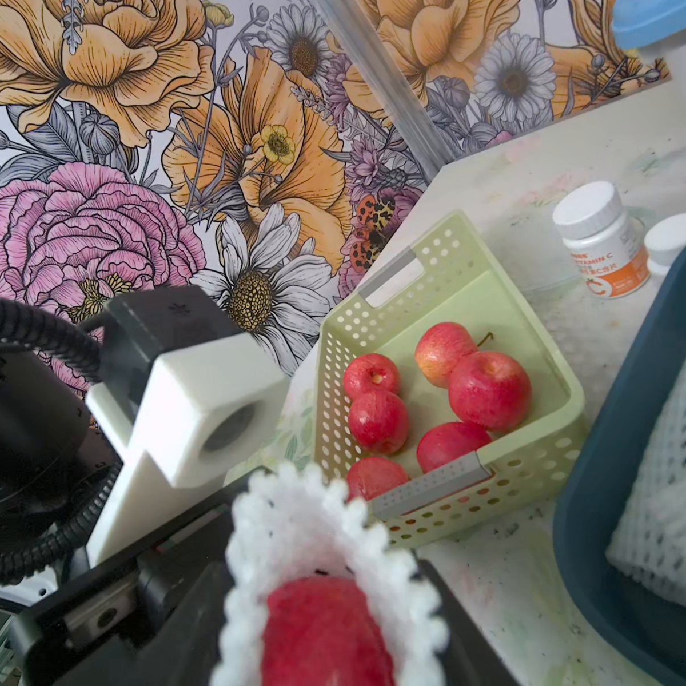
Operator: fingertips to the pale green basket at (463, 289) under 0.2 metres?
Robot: no
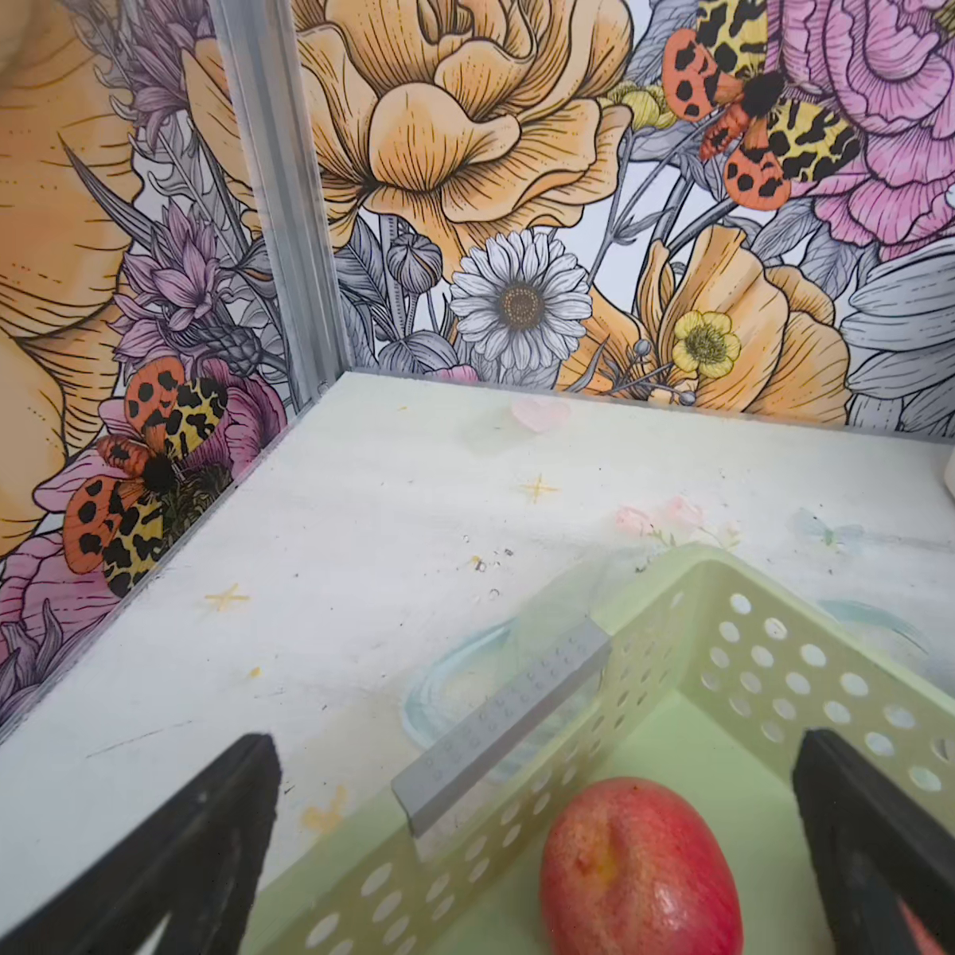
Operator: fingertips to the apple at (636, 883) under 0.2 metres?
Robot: yes
